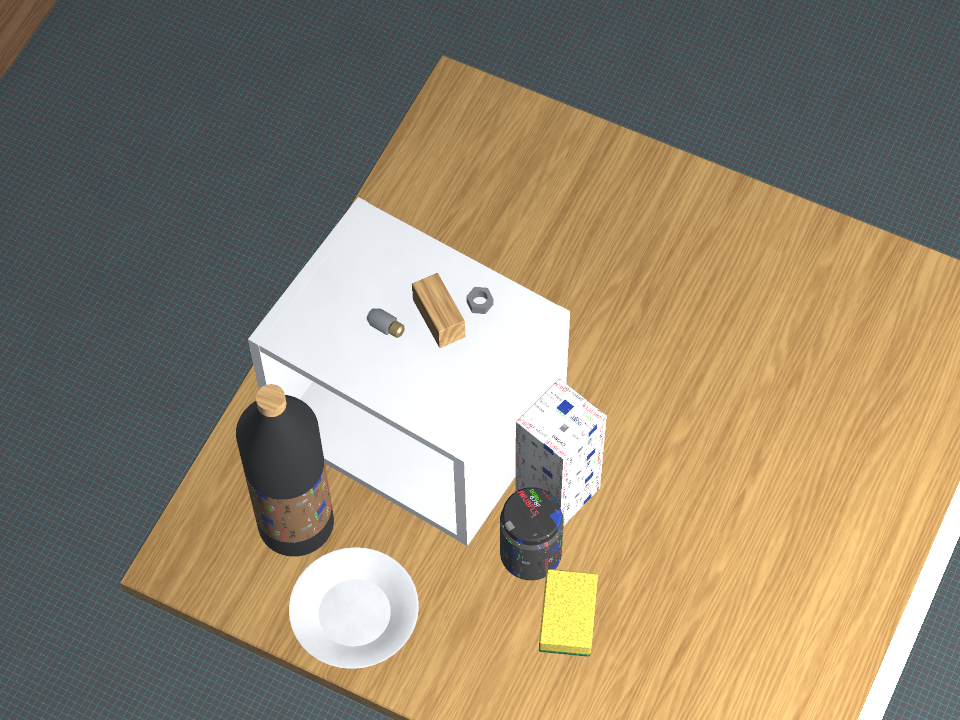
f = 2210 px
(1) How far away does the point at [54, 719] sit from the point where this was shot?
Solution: 3.07m.
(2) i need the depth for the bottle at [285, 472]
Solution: 2.33m.
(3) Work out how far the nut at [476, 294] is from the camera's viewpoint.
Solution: 2.42m.
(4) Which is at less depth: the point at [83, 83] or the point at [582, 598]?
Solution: The point at [582, 598].
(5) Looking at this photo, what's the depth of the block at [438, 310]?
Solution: 2.37m.
